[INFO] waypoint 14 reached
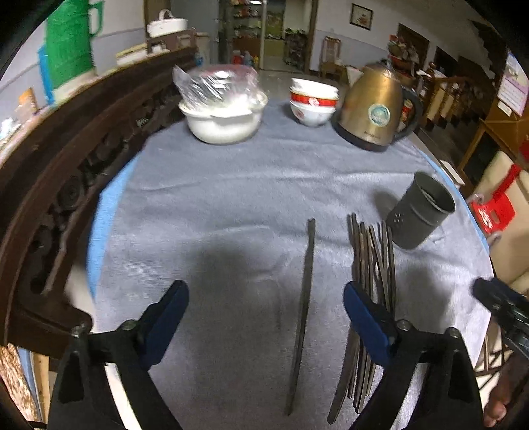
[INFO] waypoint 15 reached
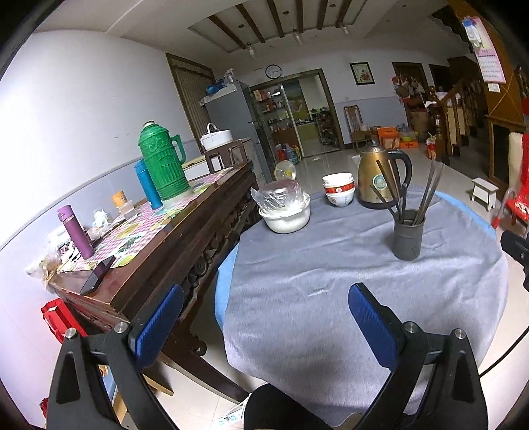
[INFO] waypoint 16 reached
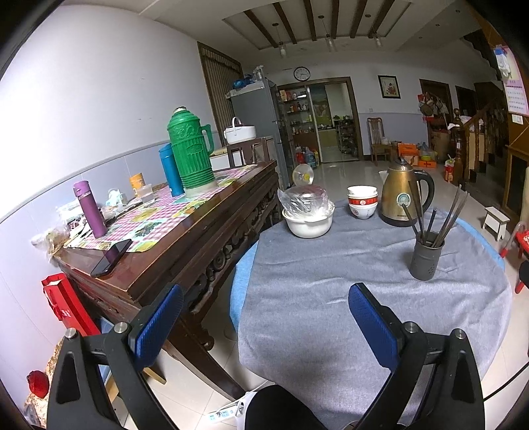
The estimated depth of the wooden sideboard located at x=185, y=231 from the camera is 435 millimeters.
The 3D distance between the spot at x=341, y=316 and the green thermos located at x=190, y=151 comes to 667 millimeters.
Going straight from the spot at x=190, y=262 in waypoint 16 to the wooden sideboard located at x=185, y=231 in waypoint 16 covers 75 millimeters.
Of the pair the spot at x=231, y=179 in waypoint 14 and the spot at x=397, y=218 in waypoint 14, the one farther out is the spot at x=231, y=179 in waypoint 14.
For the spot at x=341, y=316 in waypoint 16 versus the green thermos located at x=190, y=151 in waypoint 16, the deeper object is the green thermos located at x=190, y=151 in waypoint 16.
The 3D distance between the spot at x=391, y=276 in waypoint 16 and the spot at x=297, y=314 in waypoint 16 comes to 258 millimeters.
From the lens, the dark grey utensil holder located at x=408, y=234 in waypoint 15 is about 365 millimeters away.
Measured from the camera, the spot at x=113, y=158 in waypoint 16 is 1084 millimeters away.
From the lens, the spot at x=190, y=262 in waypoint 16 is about 448 millimeters away.
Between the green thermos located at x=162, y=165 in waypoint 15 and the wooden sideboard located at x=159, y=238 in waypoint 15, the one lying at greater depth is the green thermos.
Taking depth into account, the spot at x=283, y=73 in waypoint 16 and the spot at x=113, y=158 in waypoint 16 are 4339 millimeters apart.
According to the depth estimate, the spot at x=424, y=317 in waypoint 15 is 262 millimeters from the camera.
